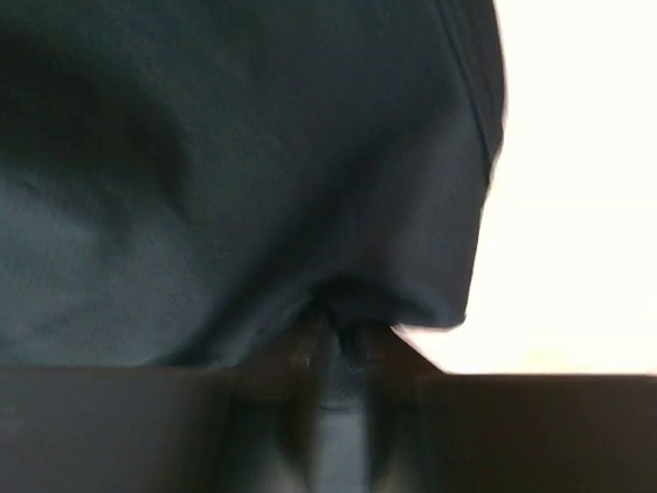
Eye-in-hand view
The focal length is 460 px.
distance from camera to pixel [640, 138]:
4.8 inches
the hem seen at [341, 324] ↔ pixel [182, 19] distance:
3.5 inches
farther from lens, pixel [585, 30] or the hem seen at [341, 324]:
The hem seen at [341, 324]
